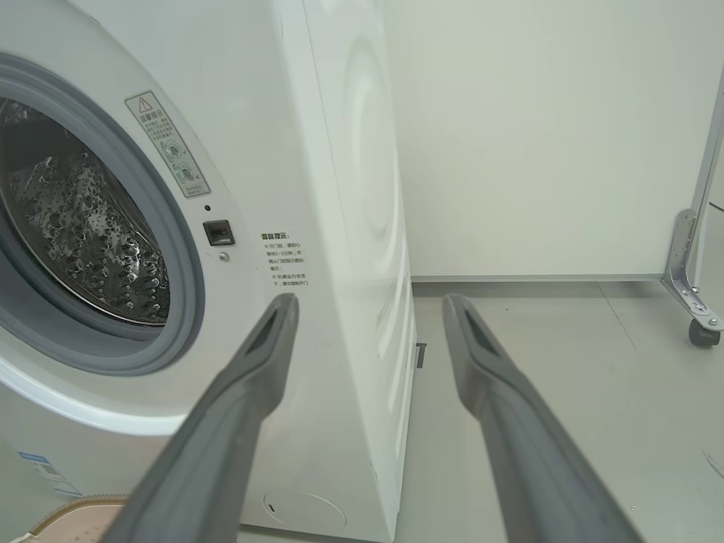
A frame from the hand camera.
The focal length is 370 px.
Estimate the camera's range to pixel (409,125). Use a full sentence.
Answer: From where the picture was taken, pixel (409,125) is about 80.4 cm away.
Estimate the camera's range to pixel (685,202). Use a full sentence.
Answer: From where the picture was taken, pixel (685,202) is about 76.7 cm away.
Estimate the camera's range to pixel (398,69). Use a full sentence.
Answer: From where the picture was taken, pixel (398,69) is about 76.0 cm away.
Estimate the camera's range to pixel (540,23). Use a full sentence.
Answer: From where the picture was taken, pixel (540,23) is about 68.3 cm away.
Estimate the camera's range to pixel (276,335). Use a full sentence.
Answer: From where the picture was taken, pixel (276,335) is about 9.2 cm away.
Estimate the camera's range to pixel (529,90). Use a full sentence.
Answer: From where the picture was taken, pixel (529,90) is about 73.3 cm away.
